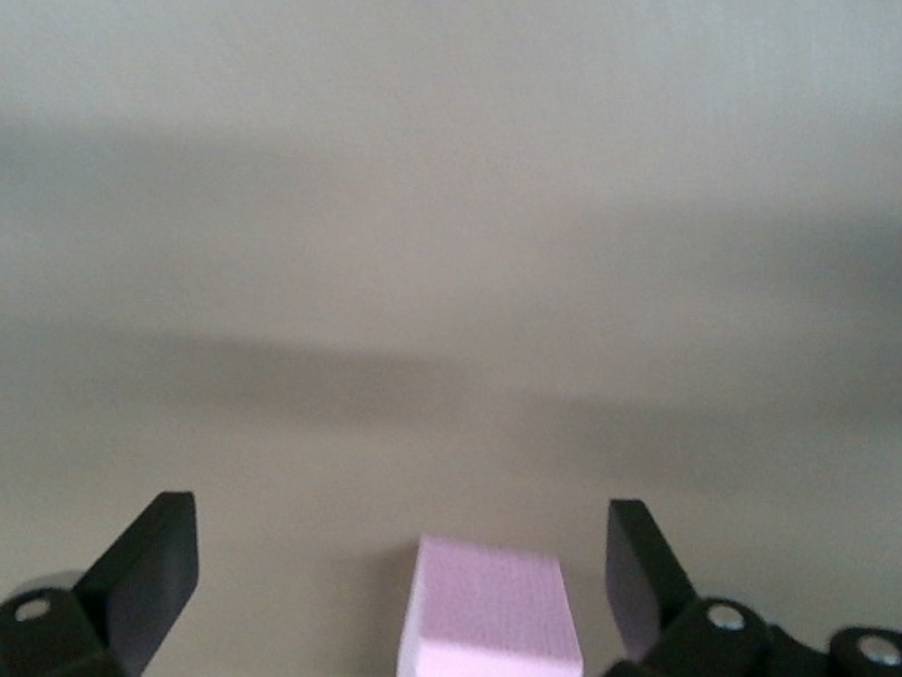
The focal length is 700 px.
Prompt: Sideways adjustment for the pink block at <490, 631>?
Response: 26 mm right.

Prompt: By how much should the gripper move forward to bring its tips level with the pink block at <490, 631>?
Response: 81 mm.

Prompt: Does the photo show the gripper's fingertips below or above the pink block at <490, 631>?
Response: Above.

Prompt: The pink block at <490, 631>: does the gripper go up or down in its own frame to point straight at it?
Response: Down.

